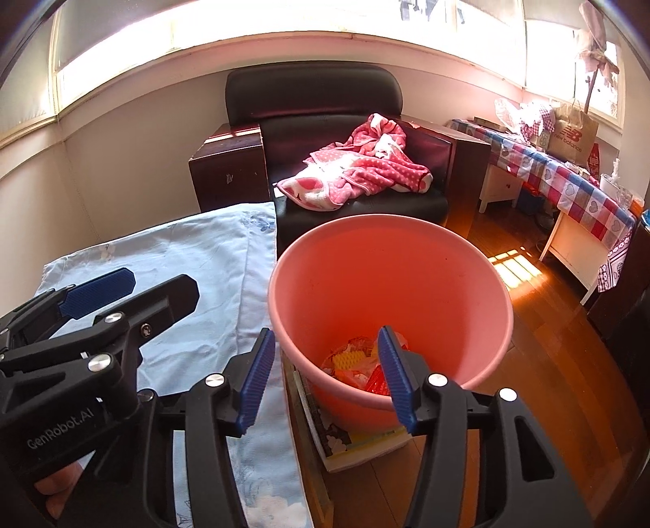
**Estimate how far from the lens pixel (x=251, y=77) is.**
About 79.3 cm

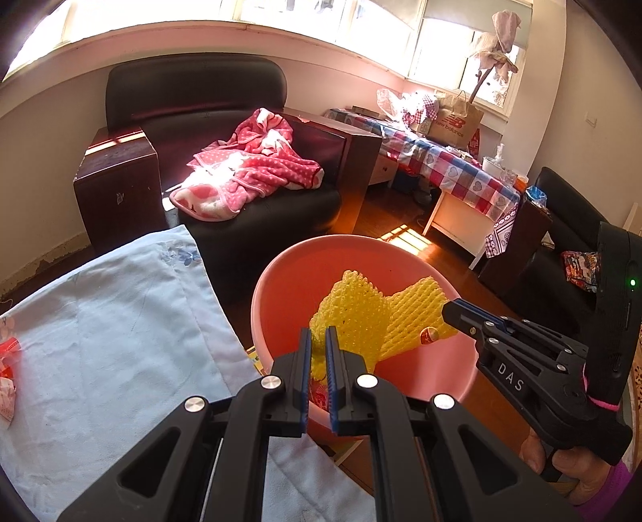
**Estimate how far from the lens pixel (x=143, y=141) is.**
About 40.6 cm

